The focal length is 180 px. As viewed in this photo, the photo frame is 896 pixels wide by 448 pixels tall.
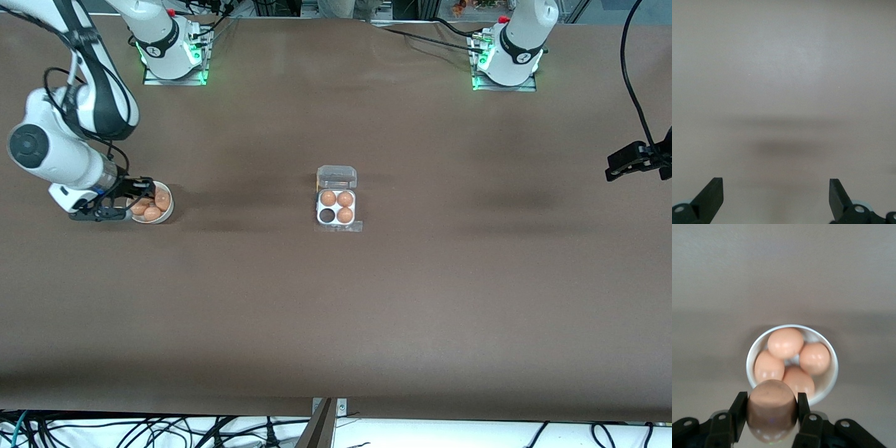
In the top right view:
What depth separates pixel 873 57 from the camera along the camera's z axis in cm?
53.0

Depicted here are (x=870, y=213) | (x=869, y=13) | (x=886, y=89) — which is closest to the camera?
(x=870, y=213)

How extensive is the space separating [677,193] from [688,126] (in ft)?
0.80

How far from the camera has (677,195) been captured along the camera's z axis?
2.030ft

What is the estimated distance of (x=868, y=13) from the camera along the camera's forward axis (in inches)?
20.10

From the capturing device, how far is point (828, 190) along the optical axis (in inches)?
23.67

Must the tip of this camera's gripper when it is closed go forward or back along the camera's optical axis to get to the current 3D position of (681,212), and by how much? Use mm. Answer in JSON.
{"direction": "back", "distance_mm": 63}

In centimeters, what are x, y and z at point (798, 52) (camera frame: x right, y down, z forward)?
(4.2, -17.4, 53.4)

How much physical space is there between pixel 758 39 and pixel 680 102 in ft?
1.01

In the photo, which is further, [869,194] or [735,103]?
[869,194]

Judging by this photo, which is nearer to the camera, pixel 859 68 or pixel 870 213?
pixel 870 213

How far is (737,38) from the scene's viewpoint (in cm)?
53.2

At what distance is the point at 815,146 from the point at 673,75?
493 mm

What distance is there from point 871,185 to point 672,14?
812 mm

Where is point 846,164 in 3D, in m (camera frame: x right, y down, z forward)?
(0.205, 0.174, 0.586)

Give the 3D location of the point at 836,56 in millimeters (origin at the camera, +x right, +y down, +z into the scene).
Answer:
(156, -165, 532)

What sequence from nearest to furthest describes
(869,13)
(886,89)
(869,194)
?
(869,13)
(886,89)
(869,194)

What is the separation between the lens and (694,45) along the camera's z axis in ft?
1.76

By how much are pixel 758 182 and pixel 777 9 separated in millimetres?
537

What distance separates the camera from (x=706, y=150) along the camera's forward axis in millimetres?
590

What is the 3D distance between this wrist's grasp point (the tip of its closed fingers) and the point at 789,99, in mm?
407

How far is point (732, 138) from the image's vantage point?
582 millimetres

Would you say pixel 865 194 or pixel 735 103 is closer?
pixel 735 103

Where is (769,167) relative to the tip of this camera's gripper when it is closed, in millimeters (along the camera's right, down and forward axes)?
(-40, 118, 430)

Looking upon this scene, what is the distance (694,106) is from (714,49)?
186 millimetres

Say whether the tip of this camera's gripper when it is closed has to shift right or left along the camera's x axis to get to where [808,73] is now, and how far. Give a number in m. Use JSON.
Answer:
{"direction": "right", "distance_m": 0.081}

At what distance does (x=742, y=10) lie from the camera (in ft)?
1.70
